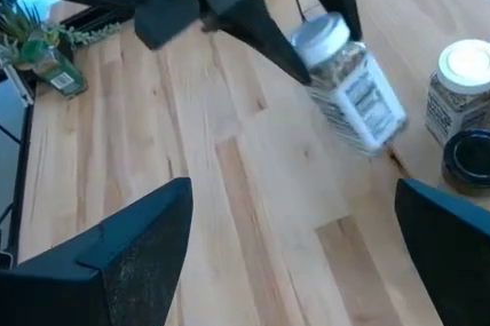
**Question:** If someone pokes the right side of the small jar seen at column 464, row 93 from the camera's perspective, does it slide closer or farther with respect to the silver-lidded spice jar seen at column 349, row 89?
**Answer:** closer

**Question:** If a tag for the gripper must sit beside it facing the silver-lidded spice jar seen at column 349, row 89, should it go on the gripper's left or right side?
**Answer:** right

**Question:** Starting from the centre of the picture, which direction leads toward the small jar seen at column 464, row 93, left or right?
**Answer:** right

